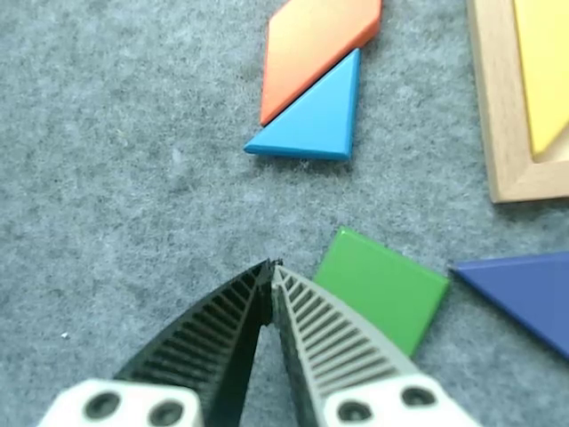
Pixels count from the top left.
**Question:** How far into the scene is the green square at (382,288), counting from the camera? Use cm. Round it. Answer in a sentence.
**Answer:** It's 12 cm away.

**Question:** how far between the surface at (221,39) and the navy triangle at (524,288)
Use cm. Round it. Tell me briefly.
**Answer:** Roughly 12 cm.

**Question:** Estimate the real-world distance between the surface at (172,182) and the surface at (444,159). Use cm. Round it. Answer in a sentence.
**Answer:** I'd say 9 cm.

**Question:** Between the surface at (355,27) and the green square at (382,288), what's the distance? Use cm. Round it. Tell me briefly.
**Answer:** roughly 8 cm

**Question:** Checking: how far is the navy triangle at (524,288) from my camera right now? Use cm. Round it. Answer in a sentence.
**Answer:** The depth is 11 cm.

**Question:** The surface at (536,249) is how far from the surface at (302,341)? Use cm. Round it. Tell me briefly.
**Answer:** Around 8 cm, point to point.

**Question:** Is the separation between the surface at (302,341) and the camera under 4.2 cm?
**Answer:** No.

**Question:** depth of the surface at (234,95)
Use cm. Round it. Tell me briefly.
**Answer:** About 14 cm.

